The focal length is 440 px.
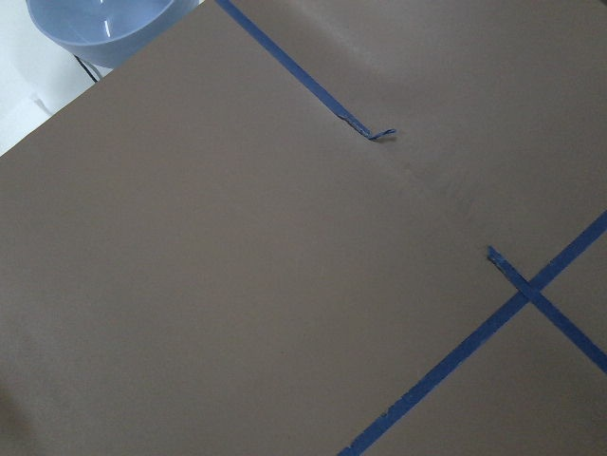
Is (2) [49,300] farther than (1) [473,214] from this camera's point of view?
Yes

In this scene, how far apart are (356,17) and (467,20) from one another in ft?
0.326

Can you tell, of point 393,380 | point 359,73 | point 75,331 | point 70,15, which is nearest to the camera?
point 393,380

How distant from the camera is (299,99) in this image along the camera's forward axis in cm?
39.4

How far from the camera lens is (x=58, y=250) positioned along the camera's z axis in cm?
38.5

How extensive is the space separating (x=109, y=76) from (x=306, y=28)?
19.9 cm

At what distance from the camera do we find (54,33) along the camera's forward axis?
473mm

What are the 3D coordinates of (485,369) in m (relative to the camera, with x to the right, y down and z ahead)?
(0.125, 0.096, 0.305)

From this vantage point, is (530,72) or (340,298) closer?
(340,298)

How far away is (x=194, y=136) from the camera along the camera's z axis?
15.73 inches

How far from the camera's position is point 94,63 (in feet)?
1.587

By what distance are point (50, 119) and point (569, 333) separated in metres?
0.485

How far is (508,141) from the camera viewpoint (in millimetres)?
353

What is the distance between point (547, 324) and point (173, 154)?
12.99 inches

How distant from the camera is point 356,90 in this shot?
1.274 ft

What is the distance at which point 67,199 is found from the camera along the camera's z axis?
400 mm

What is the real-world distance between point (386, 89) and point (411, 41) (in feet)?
0.177

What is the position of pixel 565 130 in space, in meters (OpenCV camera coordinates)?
(0.207, -0.079, 0.348)

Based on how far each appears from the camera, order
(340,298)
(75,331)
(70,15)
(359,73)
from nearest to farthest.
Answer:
1. (340,298)
2. (75,331)
3. (359,73)
4. (70,15)

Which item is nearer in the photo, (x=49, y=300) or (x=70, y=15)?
(x=49, y=300)

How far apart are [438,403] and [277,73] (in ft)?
1.003

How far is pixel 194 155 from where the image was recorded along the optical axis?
394 mm

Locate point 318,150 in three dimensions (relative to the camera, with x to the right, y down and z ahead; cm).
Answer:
(1.2, -6.8, 37.6)
